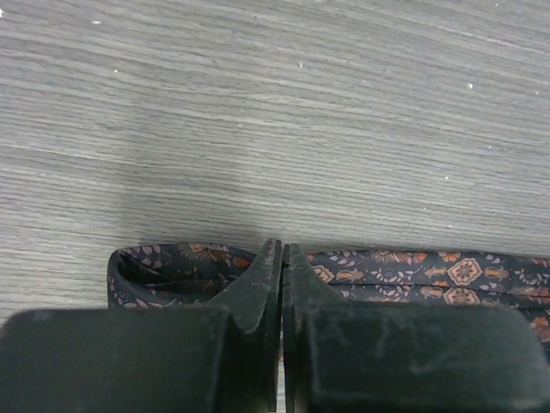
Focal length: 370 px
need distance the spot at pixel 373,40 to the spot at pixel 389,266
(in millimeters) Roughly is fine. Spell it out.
One hundred fourteen millimetres.
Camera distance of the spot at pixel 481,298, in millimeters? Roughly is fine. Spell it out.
One hundred ninety-three millimetres.
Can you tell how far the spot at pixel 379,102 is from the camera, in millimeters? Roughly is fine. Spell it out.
One hundred eighty-seven millimetres.
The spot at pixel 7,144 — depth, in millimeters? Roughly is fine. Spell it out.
One hundred fifty-four millimetres.
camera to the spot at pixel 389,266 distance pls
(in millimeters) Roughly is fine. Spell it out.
One hundred eighty-two millimetres.
